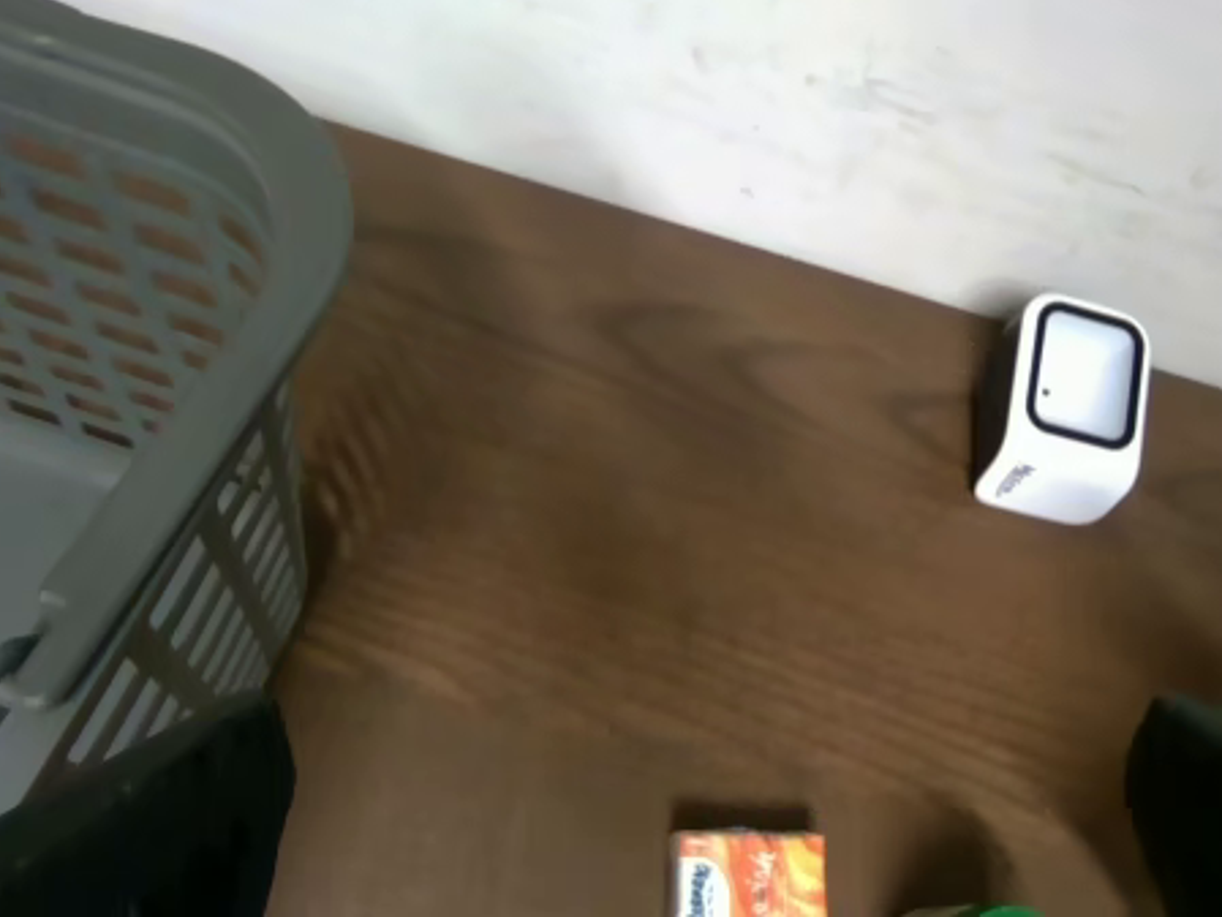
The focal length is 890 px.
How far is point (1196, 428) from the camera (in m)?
0.644
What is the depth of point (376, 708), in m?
0.434
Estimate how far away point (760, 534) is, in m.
0.526
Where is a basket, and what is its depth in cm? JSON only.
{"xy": [47, 404], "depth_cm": 42.9}
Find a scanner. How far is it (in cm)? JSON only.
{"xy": [1076, 414], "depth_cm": 53.4}
